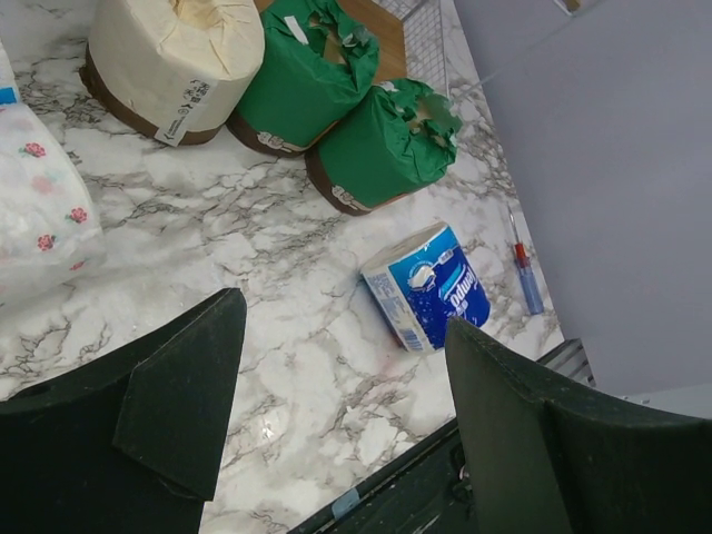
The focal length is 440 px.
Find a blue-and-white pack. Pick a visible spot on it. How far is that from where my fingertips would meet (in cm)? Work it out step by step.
Where the fingertips would meet: at (340, 327), depth: about 14.9 cm
Blue-and-white pack: at (424, 283), depth: about 43.6 cm
Forward = object depth - fingertip depth = 43.6 - 14.9 = 28.7 cm
Right of the fingertips: about 7.2 cm
Down from the fingertips: about -0.8 cm
Total distance = sqrt(forward^2 + right^2 + down^2) = sqrt(28.7^2 + 7.2^2 + (-0.8)^2) = 29.6 cm
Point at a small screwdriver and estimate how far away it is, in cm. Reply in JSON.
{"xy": [532, 295], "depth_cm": 71.9}
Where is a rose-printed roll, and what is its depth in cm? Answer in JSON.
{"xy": [50, 230], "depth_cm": 24.2}
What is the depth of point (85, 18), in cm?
37.5
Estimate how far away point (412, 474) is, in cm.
48.8
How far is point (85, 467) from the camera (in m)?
0.062
